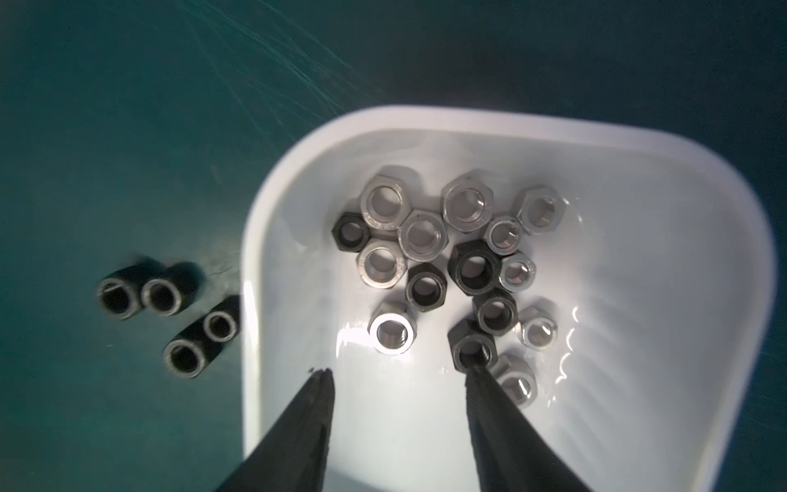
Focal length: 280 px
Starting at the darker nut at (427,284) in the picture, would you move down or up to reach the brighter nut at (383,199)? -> Up.
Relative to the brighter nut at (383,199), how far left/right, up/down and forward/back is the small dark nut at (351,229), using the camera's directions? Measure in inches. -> 0.7 inches left, 0.5 inches down, 0.2 inches forward.
